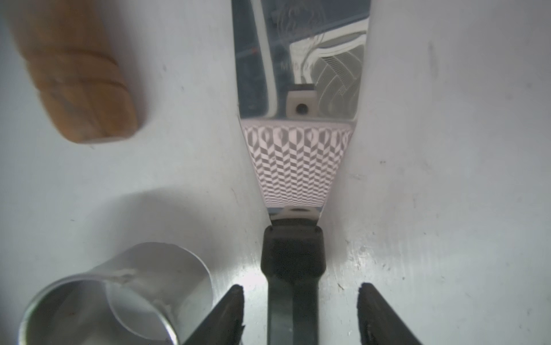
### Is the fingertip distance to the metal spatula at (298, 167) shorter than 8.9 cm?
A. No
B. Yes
B

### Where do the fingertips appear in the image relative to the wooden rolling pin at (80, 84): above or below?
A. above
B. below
B

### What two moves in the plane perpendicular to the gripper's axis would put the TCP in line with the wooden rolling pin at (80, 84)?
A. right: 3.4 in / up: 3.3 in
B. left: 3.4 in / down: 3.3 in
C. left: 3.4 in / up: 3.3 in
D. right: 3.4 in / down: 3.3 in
C

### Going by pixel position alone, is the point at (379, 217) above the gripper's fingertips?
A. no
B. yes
B

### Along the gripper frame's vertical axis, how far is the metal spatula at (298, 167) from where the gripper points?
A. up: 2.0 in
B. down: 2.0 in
A

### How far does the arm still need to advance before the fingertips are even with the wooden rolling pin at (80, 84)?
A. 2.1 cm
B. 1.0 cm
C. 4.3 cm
A

